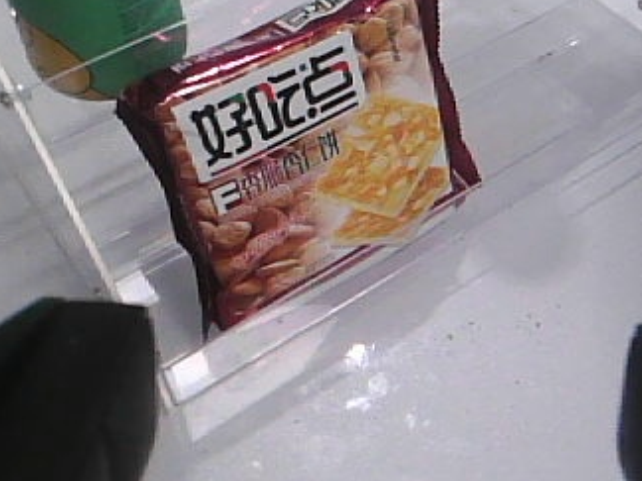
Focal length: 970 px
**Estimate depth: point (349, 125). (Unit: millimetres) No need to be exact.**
406 mm

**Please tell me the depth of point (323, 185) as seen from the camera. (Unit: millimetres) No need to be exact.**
414 mm

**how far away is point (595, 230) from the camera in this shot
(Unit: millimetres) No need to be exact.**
472 mm

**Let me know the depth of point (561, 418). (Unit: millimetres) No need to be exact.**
415 mm

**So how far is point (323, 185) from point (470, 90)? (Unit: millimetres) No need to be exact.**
162 mm

